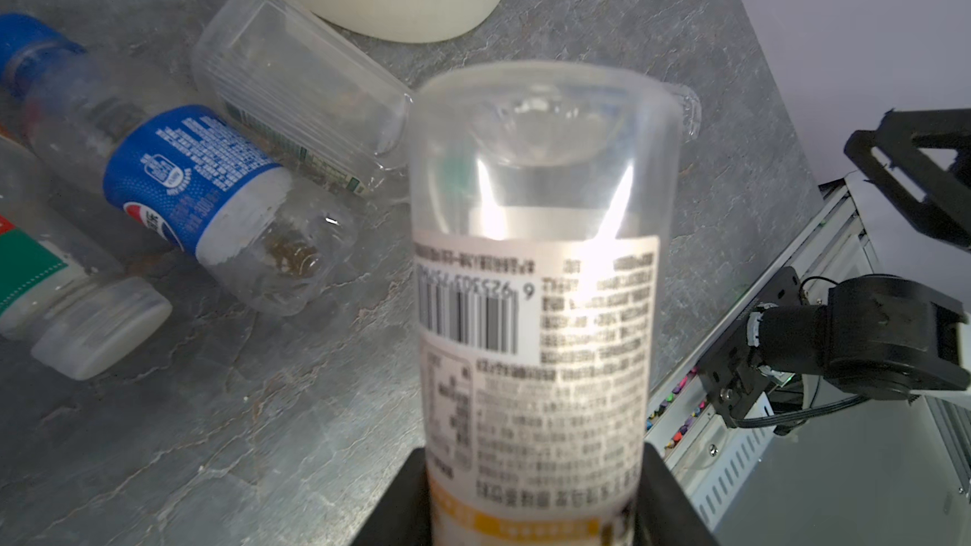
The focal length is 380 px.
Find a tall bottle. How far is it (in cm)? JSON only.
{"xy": [541, 147], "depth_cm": 5.9}
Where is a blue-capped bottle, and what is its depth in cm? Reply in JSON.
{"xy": [120, 133], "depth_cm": 15.3}
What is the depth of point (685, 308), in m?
0.365
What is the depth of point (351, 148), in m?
0.194
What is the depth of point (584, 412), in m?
0.064
